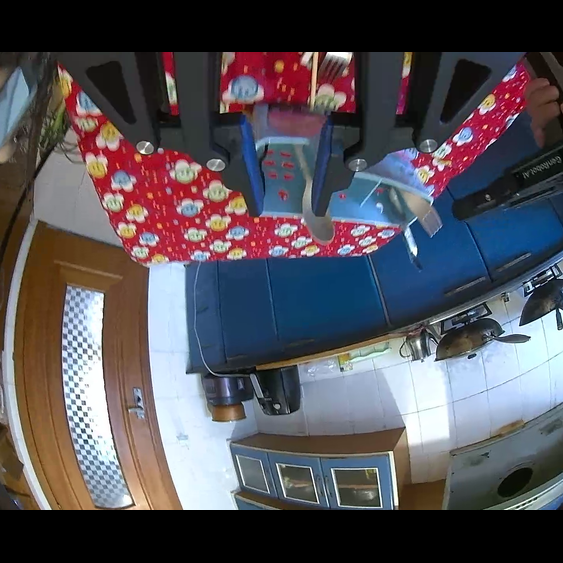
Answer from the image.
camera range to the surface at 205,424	1309 mm.
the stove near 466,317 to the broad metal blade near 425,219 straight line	789 mm.
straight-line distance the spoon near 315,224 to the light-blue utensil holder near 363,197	75 mm.
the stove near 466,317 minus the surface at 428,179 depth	399 mm.
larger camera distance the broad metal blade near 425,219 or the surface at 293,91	The broad metal blade near 425,219.
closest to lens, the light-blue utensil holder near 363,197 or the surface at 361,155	The surface at 361,155.
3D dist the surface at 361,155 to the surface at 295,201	161 mm.
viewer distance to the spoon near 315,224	214 mm.
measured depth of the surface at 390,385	1099 mm.
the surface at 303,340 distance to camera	920 mm.
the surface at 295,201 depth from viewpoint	226 mm.
